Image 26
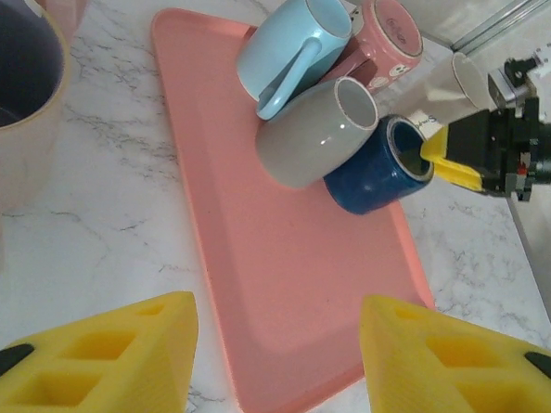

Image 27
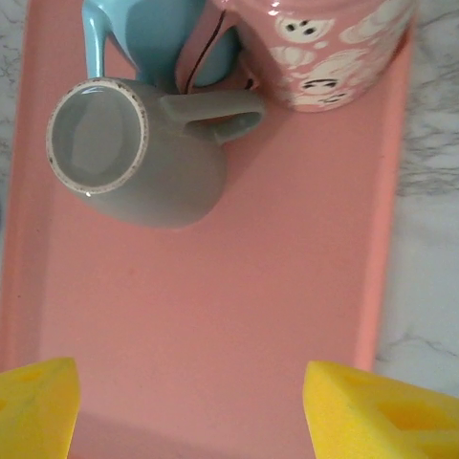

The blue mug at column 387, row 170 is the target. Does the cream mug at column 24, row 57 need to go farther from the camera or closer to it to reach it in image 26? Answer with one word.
Farther.

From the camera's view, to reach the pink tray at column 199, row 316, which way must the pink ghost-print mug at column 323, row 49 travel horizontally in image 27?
Left.

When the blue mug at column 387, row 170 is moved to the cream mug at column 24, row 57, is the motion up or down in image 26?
Up.

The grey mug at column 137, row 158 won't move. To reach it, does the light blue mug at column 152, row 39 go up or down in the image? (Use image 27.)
Down.

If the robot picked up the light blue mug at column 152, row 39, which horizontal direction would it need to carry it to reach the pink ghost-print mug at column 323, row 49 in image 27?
Right.

